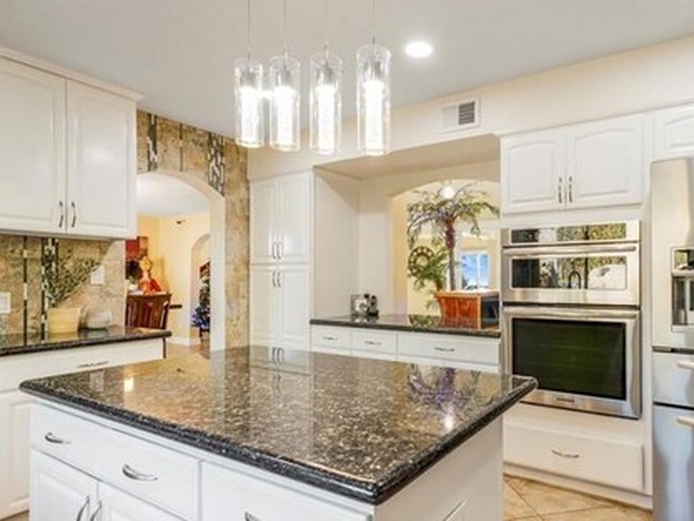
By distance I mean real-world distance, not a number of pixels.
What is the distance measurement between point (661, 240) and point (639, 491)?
135cm

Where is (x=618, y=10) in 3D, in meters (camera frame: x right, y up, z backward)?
(1.24, 1.14, -1.99)

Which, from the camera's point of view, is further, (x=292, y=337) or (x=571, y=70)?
(x=292, y=337)

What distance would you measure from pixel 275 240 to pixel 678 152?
9.91ft

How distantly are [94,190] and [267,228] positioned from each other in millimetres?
1371

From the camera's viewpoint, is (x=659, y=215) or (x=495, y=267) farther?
(x=495, y=267)

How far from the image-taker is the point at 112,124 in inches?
127

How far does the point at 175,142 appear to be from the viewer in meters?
3.89

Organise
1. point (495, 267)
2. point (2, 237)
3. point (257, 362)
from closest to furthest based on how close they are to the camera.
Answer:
point (257, 362)
point (2, 237)
point (495, 267)

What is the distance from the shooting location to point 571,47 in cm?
235

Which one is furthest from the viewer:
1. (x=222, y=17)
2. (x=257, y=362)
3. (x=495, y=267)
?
(x=495, y=267)

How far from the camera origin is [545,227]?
2.62m

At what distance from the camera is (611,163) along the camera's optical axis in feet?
7.86

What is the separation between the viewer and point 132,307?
25.3 ft

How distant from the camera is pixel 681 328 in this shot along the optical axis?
1.98 meters

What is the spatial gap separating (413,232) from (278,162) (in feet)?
4.37

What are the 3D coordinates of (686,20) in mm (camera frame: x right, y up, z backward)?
(1608, 1137, -2018)

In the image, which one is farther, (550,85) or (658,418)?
(550,85)

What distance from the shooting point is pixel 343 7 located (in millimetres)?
2166

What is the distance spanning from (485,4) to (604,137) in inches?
39.6

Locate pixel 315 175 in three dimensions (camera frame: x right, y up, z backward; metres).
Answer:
(-0.23, 0.69, -3.92)

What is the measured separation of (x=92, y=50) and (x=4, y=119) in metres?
0.59

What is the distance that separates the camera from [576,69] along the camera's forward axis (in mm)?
2531
